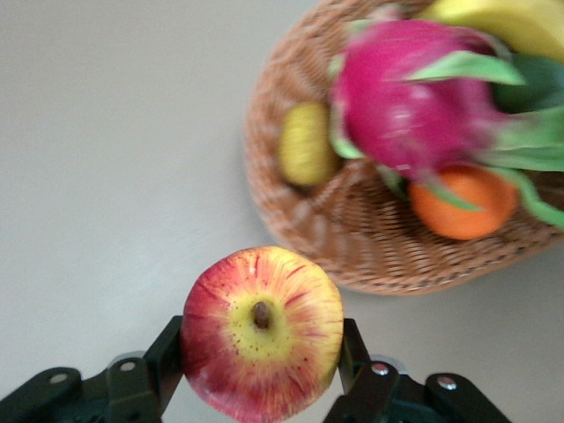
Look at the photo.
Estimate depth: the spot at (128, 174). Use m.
Approximately 0.347 m.
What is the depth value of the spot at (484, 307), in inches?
Approximately 12.9 in.
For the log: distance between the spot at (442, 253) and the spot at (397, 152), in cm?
Approximately 11.2 cm.
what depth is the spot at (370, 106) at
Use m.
Approximately 0.224 m.
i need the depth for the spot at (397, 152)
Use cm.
Approximately 22.5 cm.
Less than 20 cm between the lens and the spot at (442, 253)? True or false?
False.
